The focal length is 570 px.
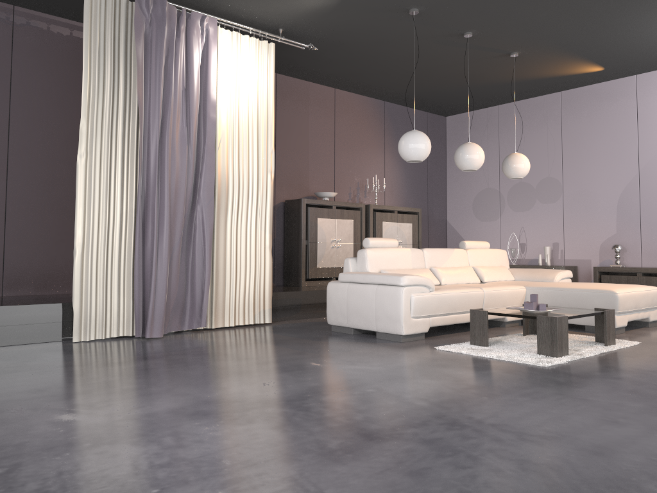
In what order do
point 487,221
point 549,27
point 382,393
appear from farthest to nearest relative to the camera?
point 487,221 → point 549,27 → point 382,393

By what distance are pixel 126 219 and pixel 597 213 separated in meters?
5.96

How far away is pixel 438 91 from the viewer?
26.4ft

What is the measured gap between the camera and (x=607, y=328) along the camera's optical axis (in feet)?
14.2

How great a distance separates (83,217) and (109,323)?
0.88m

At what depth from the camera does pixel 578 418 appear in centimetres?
245

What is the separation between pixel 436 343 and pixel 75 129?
3998 mm

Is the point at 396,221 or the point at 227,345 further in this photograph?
the point at 396,221

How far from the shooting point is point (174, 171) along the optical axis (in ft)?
15.9

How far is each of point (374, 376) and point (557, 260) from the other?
5537mm

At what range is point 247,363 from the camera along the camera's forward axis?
3.62 meters

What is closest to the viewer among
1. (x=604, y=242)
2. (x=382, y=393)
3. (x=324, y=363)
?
(x=382, y=393)

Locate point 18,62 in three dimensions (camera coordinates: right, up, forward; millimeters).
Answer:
(-2894, 1456, 5313)

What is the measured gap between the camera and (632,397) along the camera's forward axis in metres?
2.82

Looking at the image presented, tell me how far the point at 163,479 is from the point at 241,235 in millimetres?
3786

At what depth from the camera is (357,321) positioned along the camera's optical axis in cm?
486

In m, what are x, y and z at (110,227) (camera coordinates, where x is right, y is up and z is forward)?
(-1.79, -0.07, 4.65)

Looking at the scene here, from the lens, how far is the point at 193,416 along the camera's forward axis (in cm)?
244

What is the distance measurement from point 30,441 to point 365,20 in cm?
470

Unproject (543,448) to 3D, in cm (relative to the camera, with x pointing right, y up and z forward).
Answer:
(78, -83, 206)

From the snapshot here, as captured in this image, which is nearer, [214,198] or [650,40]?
[214,198]

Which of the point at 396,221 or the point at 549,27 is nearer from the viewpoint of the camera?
the point at 549,27

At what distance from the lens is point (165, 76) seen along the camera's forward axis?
4.88 m
